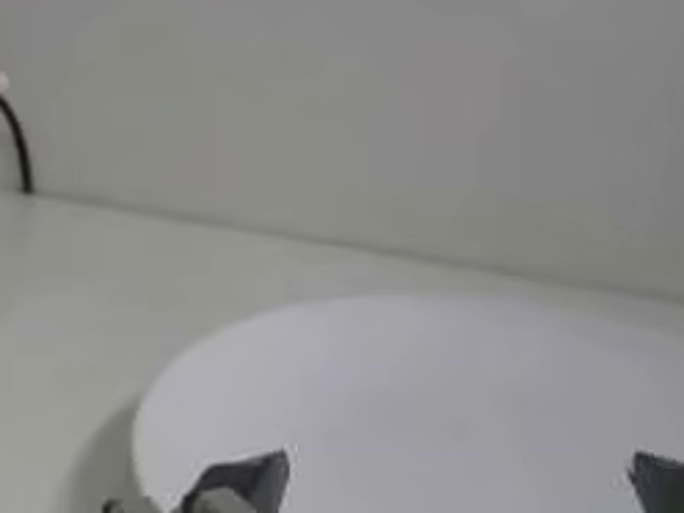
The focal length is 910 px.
Prompt: the depth at the plate near x=580, y=381? I need it in m. A rough figure will do. Tell me briefly.
Response: The range from the camera to the plate near x=580, y=381 is 0.43 m.

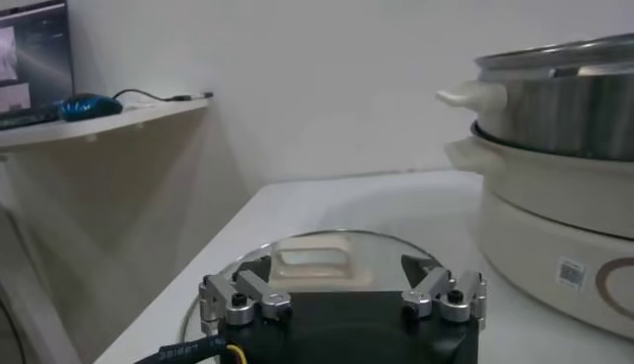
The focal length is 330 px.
Prompt: the depth at the spot at pixel x=159, y=332? I need it in m. A rough figure will do. Tell me briefly.
Response: The range from the camera to the spot at pixel x=159, y=332 is 0.34 m.

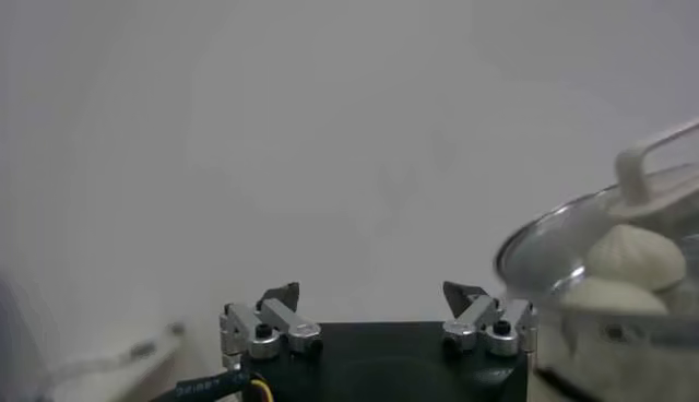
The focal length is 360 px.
Prompt: the depth at the spot at pixel x=93, y=43? I need it in m. A rough figure will do. Tell me briefly.
Response: The range from the camera to the spot at pixel x=93, y=43 is 0.61 m.

